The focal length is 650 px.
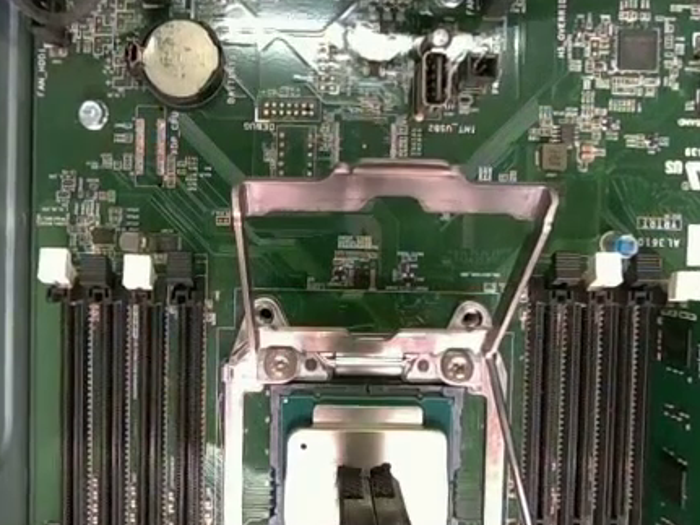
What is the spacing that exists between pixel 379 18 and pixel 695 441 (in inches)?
5.27

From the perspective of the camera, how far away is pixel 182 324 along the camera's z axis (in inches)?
6.70

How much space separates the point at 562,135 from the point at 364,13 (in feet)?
0.208

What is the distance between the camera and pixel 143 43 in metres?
0.166

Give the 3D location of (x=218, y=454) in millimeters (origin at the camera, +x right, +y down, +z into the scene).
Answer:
(-36, 52, 172)

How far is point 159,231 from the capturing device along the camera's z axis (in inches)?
6.79

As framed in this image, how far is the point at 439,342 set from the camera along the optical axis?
6.61 inches

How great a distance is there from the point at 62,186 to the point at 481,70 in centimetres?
11.5

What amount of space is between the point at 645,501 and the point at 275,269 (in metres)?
0.119

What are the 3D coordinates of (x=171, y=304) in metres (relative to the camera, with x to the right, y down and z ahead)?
(-0.047, 0.011, 0.168)

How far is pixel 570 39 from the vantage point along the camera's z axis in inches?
7.03

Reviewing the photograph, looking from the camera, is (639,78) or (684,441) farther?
(639,78)

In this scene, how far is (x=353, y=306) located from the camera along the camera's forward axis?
0.576 feet

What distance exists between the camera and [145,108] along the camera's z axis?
171 mm

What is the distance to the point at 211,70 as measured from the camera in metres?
0.167

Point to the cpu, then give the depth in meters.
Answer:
(319, 472), 0.167 meters
